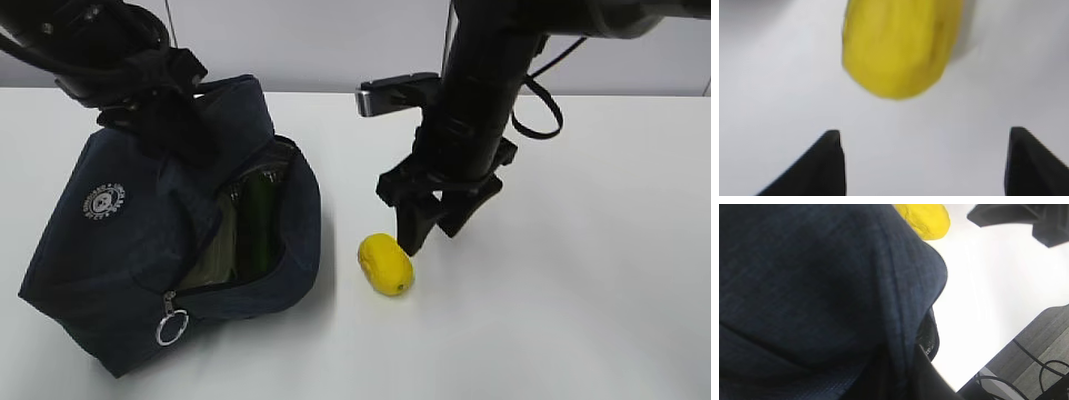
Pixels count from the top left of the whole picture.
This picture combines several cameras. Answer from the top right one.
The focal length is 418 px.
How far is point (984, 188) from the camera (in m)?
0.229
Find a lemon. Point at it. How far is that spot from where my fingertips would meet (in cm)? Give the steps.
Where the fingertips would meet: at (921, 157), depth ≈ 12.1 cm
Lemon: at (902, 15), depth ≈ 16.5 cm
Forward = object depth − fingertip depth = 16.5 − 12.1 = 4.4 cm
Right of the fingertips ≈ -0.8 cm
Down from the fingertips ≈ -4.7 cm
Total distance = √(forward² + right² + down²) = √(4.4² + (-0.8)² + (-4.7)²) = 6.5 cm
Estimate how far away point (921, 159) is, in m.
0.231
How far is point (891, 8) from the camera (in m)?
0.165
